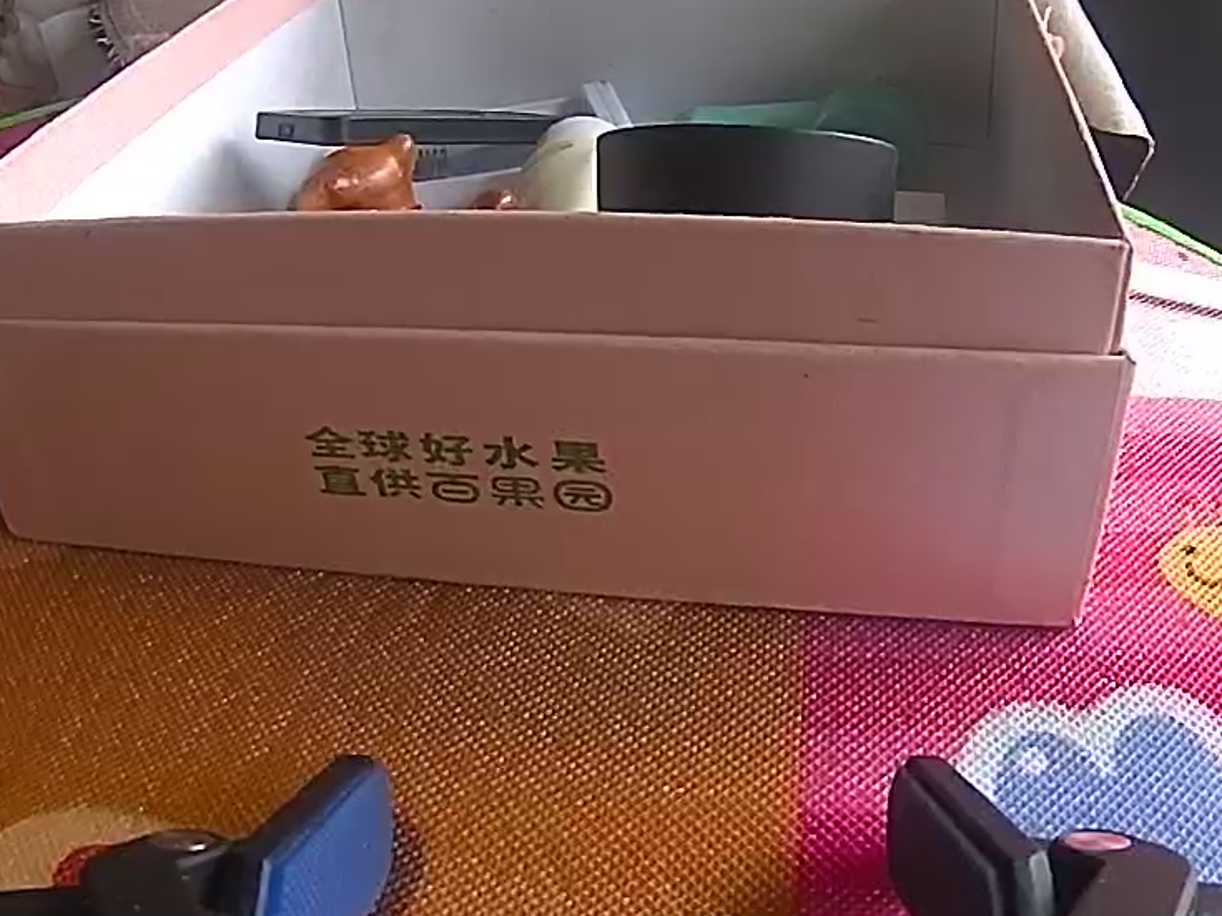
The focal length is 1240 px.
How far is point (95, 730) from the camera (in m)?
0.186
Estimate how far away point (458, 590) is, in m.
0.208
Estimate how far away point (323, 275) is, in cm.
17.5
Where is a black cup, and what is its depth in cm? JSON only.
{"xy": [649, 165], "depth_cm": 18.1}
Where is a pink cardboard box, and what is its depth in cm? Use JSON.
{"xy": [630, 406], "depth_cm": 17.8}
